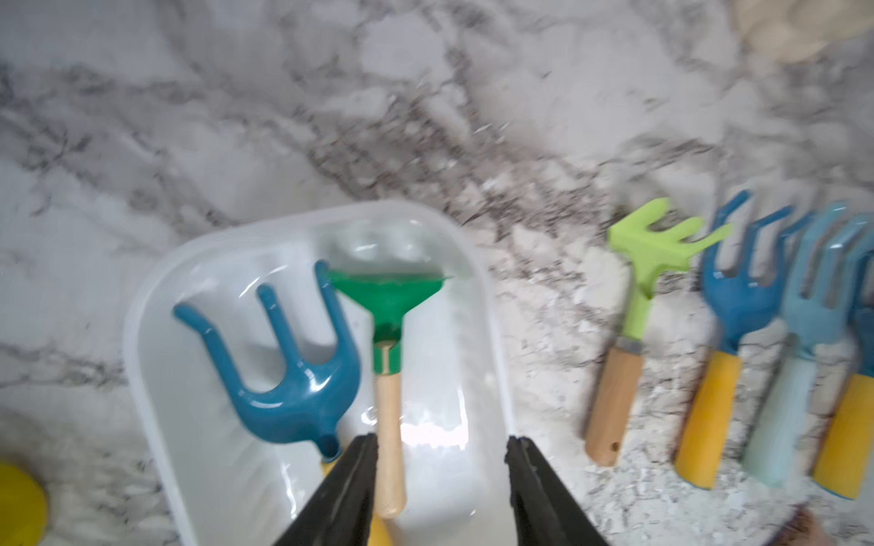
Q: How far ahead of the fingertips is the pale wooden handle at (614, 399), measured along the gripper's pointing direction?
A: Around 9.9 cm.
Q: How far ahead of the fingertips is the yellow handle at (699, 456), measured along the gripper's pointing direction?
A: Around 9.3 cm.
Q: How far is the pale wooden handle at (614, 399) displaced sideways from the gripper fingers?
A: Right: 12.6 cm.
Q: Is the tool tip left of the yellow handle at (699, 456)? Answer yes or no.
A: Yes.
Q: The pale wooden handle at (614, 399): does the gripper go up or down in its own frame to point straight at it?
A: Down.
